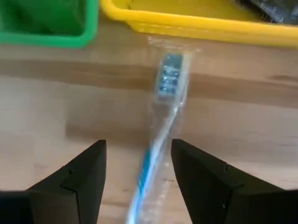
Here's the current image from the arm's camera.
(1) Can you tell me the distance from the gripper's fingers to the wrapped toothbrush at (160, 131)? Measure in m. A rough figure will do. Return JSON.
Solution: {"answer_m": 0.04}
